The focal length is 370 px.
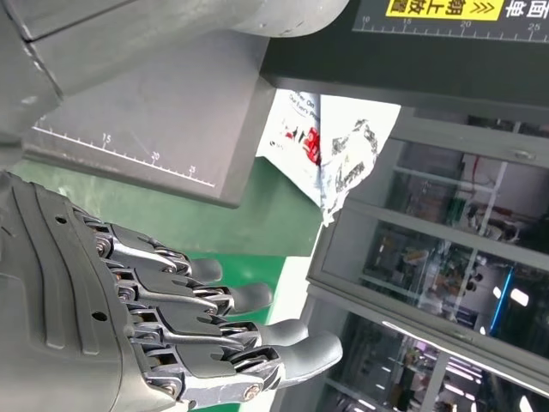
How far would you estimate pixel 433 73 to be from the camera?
0.30m

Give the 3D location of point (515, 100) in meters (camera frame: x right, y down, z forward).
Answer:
(0.176, -0.077, 0.276)

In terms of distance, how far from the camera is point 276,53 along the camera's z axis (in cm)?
37.2

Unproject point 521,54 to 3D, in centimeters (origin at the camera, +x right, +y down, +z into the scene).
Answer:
(18.1, -11.1, 27.8)

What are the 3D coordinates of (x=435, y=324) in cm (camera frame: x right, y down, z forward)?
(94.0, 69.6, 218.3)

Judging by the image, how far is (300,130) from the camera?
1.491 feet

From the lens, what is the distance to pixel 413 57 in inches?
12.26

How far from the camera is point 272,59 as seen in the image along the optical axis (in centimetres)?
37.4

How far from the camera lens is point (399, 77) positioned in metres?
0.32

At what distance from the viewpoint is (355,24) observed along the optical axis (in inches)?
13.37

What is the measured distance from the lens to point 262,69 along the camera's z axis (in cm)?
37.8

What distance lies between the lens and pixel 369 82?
0.33 metres
